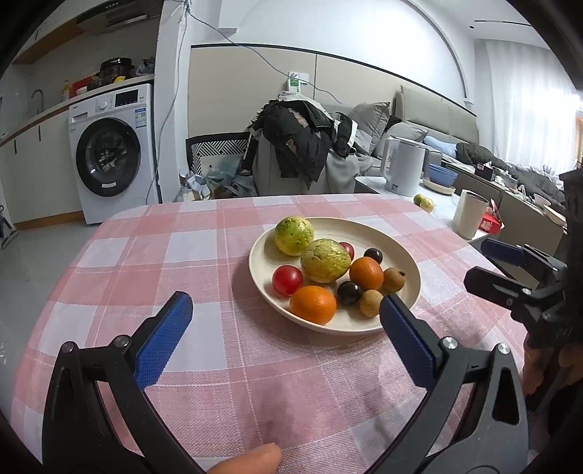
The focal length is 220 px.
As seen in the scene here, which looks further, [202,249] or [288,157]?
[288,157]

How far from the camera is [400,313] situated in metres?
0.09

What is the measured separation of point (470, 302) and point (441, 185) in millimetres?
938

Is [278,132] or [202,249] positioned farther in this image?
[278,132]

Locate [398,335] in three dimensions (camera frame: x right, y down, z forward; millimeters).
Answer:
(52, 50, 85)

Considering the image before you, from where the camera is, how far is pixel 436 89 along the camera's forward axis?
1.89 metres

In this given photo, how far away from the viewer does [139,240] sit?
0.29 metres

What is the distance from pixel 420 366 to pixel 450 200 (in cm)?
107.1

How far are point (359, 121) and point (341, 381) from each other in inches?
63.61

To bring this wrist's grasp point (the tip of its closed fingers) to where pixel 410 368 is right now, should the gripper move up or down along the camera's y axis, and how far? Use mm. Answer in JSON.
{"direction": "down", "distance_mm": 23}

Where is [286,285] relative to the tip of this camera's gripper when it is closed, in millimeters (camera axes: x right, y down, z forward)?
(1, 21, 79)

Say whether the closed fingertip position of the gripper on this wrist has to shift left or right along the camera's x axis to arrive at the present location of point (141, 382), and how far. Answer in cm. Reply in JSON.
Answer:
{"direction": "left", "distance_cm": 5.0}

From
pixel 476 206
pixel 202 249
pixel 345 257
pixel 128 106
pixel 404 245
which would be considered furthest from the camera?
pixel 128 106

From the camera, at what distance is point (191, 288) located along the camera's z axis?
0.23m

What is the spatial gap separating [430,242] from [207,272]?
14.11 inches

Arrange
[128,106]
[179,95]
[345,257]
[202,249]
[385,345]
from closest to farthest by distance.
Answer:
1. [385,345]
2. [345,257]
3. [202,249]
4. [128,106]
5. [179,95]

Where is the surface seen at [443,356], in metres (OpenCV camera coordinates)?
(0.058, 0.047, 0.056)

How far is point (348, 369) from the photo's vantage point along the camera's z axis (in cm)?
15.3

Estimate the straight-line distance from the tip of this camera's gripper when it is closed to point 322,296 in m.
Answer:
0.07

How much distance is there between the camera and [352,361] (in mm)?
160

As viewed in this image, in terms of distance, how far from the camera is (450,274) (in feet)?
0.84

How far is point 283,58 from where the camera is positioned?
1.44m

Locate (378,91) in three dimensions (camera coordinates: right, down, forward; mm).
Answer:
(908, -1324, 1751)

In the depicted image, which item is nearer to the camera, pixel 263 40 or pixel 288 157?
pixel 288 157

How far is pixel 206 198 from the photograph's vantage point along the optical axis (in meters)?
1.21

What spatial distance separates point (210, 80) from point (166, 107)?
619 millimetres

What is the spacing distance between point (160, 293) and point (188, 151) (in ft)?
5.28
